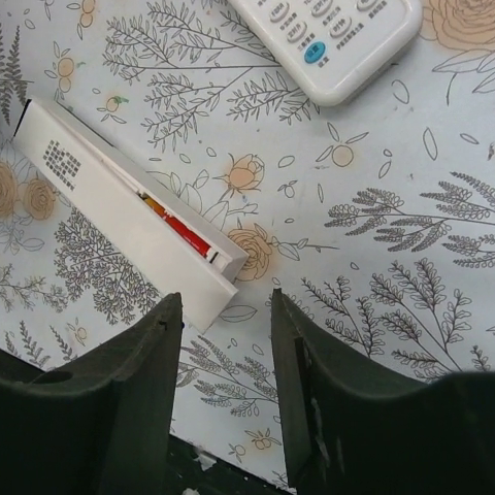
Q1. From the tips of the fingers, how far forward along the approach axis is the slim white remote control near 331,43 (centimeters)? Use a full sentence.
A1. The gripper's remaining advance to be level with the slim white remote control near 331,43 is 7.7 centimeters.

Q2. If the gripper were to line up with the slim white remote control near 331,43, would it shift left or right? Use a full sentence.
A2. Relative to the end effector, the slim white remote control near 331,43 falls on the right.

